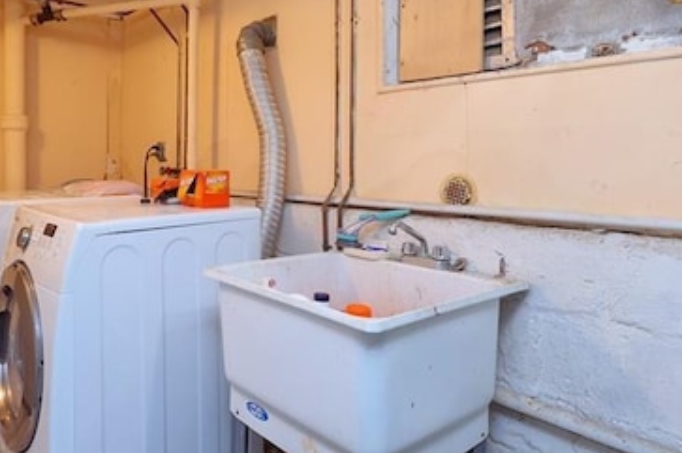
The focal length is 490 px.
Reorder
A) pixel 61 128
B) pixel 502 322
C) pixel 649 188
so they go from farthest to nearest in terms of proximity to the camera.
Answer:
pixel 61 128
pixel 502 322
pixel 649 188

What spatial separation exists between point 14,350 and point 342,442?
1210mm

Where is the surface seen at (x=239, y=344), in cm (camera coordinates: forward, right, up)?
(136, -29, -32)

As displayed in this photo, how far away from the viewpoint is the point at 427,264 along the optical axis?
66.4 inches

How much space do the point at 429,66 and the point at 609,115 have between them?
1.84 ft

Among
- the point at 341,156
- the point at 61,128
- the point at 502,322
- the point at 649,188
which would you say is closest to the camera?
the point at 649,188

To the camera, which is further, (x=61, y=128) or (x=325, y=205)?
(x=61, y=128)

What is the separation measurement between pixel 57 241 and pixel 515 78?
1.43 m

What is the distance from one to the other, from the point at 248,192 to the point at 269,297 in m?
1.22

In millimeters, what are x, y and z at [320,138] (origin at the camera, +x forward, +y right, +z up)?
(2059, -103, 375)

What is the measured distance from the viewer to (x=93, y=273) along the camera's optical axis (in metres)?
1.32

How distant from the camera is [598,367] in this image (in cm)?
147

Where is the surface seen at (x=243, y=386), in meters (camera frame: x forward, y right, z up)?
(1.37, -0.28, -0.43)

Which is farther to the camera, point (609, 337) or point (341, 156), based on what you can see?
point (341, 156)

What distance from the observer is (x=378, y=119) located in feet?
6.10

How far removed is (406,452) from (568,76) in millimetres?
1043

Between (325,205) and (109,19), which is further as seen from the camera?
(109,19)

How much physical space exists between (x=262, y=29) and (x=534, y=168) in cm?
127

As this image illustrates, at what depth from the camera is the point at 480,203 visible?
1.64m

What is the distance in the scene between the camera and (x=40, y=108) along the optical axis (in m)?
2.82

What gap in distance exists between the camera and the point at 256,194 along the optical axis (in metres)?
2.30

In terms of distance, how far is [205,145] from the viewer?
2569mm

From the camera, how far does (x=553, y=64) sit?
4.85ft
